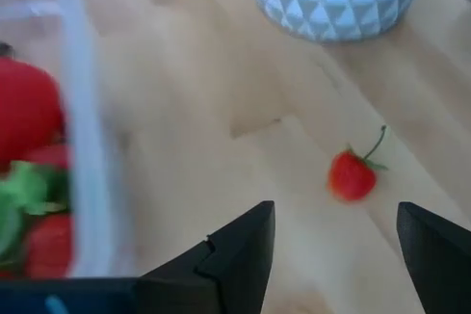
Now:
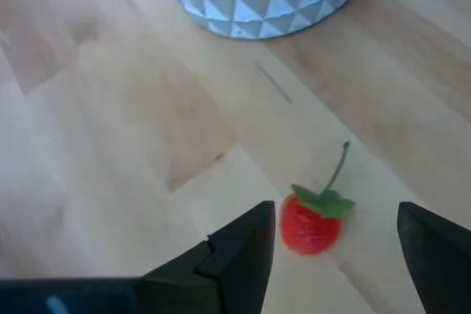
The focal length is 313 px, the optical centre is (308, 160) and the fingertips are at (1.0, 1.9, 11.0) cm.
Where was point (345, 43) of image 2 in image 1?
[385, 59]
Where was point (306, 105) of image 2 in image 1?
[352, 96]
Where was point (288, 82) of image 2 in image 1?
[338, 77]
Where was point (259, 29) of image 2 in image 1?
[323, 32]
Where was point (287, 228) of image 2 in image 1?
[336, 177]
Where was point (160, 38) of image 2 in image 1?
[232, 19]
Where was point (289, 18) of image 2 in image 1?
[349, 29]
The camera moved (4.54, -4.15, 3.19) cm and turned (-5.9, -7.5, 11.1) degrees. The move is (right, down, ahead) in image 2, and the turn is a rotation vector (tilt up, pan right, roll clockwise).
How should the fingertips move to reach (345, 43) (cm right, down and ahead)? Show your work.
Same point in image 1: (385, 59)
Lens distortion: small
Without the rotation = (385, 59) rotated by (5.9, 7.5, -11.1) degrees = (408, -1)
Shift in x = 408 − 345 = 63 px
Pixels from centre = 408 − 308 = 100 px
Depth = (focal length × move right − pixels from centre × move ahead) / shift = (313 × 4.54 − 100 × 3.19) / 63 = (1421.02 − 319) / 63 = 1102.02 / 63 = 17.5 cm
Right of the camera = (x − centre x) × depth / focal length = (345 − 308) × 17.5 / 313 = 2.1 cm
Down from the camera = (y − centre y) × depth / focal length = (43 − 160) × 17.5 / 313 = -6.5 cm
From the fingertips = (right, down, depth) − fingertips = (2.1, -6.5, 17.5) − (1.0, 1.9, 11.0) = (1.1, -8.4, 6.5) cm
Between the fingers? no
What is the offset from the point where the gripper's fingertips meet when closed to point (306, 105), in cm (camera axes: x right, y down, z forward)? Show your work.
Same point in image 1: (352, 96)
Lens distortion: small
Without the rotation = (352, 96) rotated by (5.9, 7.5, -11.1) degrees = (379, 48)
Shift in x = 379 − 306 = 73 px
Pixels from centre = 379 − 308 = 71 px
Depth = (focal length × move right − pixels from centre × move ahead) / shift = (313 × 4.54 − 71 × 3.19) / 73 = (1421.02 − 226.49) / 73 = 1194.53 / 73 = 16.4 cm
Right of the camera = (x − centre x) × depth / focal length = (306 − 308) × 16.4 / 313 = -0.1 cm
Down from the camera = (y − centre y) × depth / focal length = (105 − 160) × 16.4 / 313 = -2.9 cm
From the fingertips = (right, down, depth) − fingertips = (-0.1, -2.9, 16.4) − (1.0, 1.9, 11.0) = (-1.1, -4.8, 5.4) cm
Between the fingers? no
